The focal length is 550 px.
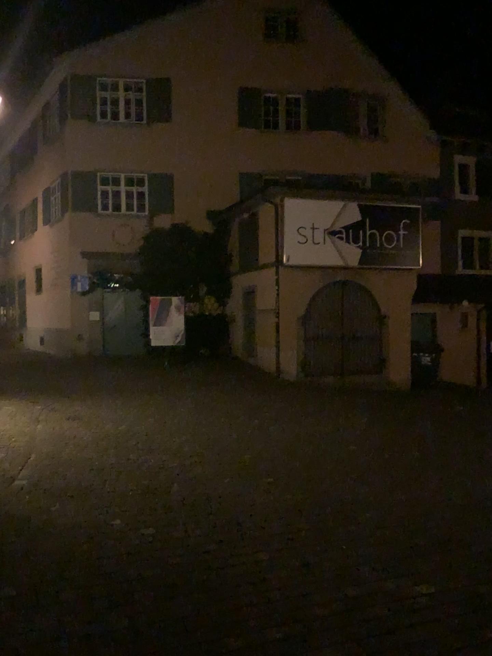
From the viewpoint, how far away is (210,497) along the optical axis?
4352mm

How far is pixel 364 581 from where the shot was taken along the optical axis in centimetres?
308

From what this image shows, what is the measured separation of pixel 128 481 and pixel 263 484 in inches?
45.7

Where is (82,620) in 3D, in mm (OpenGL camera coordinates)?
(-766, -1406, -2564)

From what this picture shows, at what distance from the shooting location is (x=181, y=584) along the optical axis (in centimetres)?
295

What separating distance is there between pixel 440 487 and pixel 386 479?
46 cm

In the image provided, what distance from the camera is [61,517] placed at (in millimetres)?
3771

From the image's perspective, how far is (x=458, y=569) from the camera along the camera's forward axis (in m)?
3.31

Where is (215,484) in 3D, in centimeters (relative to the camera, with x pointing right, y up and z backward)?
(-25, -140, -468)

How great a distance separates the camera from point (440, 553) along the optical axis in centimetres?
351

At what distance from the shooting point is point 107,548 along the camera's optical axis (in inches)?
132

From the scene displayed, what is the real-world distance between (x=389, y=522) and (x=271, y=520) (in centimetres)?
86

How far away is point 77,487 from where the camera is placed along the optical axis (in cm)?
438

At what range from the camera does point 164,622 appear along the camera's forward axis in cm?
257

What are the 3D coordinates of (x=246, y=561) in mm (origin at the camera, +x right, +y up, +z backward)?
(6, -1440, -3268)
